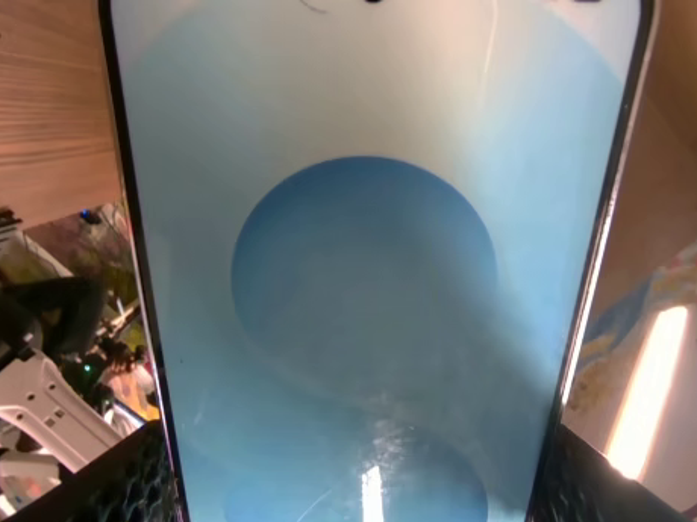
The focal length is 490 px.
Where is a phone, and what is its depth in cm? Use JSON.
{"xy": [371, 142], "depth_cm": 7.0}
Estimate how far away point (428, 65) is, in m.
0.066
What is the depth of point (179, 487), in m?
0.093
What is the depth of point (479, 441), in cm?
8.8
